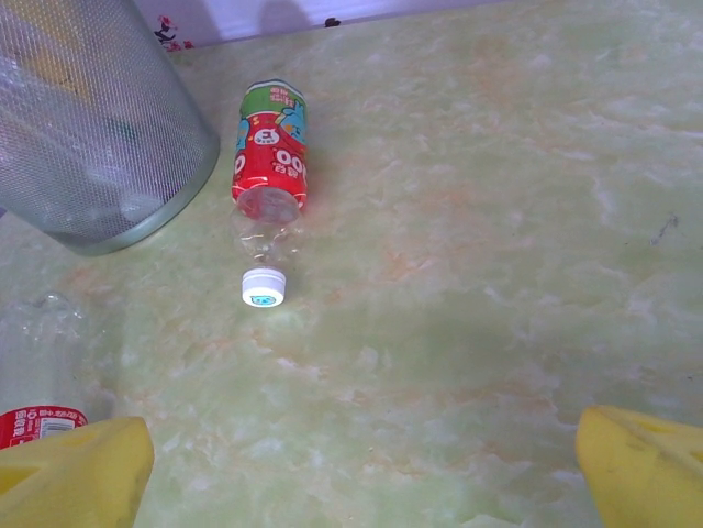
In the camera frame (x right, y up, z forward), what are the coordinates of the label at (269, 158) if the origin is placed at the point where the gripper's fingertips meet? Use inches. [-2.7, 4.7, 9.5]
